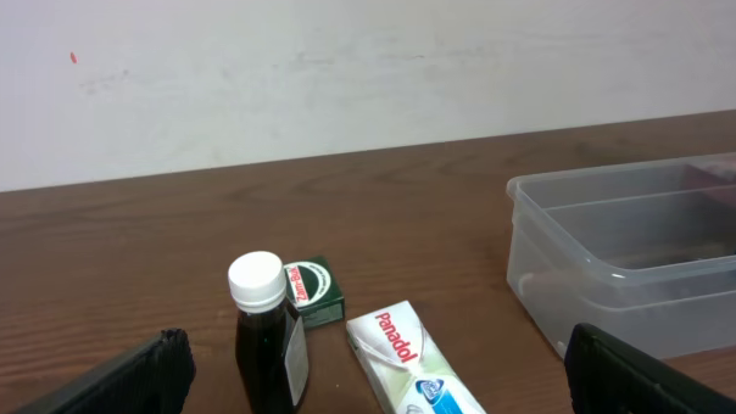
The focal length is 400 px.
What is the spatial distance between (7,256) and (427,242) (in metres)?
0.442

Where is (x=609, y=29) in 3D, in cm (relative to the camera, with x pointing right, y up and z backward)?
(38.7, 28.3, -62.4)

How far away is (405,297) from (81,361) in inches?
10.11

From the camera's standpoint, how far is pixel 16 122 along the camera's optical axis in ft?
1.669

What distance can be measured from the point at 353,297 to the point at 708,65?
2.580ft

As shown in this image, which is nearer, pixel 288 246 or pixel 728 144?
pixel 288 246

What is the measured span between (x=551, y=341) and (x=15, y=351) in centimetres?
41.4

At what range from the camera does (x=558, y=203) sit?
316 mm

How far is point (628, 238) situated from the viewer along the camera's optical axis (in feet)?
1.123

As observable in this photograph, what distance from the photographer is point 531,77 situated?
0.633m

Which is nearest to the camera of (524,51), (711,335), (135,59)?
(711,335)

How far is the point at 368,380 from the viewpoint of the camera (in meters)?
0.277

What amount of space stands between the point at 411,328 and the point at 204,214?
0.313 m

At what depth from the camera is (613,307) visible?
232mm

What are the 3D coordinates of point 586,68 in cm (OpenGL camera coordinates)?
(36.2, 22.9, -64.8)

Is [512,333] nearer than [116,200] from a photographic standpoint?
Yes

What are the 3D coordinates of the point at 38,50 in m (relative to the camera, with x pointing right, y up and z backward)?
(-0.400, 0.190, -0.478)

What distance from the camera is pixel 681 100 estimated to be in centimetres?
72.1

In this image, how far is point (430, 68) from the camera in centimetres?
59.2

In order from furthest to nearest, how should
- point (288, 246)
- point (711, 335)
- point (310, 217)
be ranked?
point (310, 217)
point (288, 246)
point (711, 335)

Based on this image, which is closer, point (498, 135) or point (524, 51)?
point (524, 51)

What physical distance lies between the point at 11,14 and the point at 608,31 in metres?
0.816

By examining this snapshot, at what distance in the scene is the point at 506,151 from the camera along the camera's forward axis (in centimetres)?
62.2
